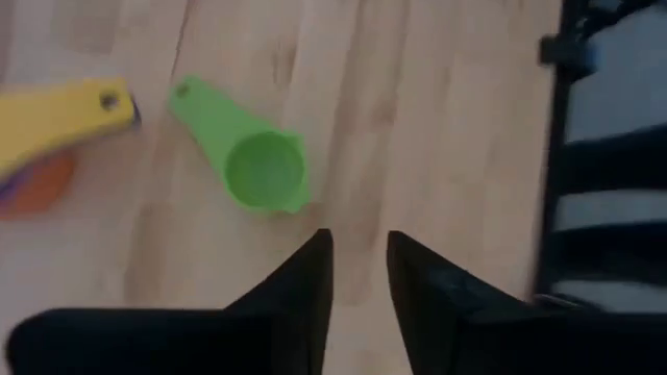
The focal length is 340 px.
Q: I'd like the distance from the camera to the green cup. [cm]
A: 25.3 cm
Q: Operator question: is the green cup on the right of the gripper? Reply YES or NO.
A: NO
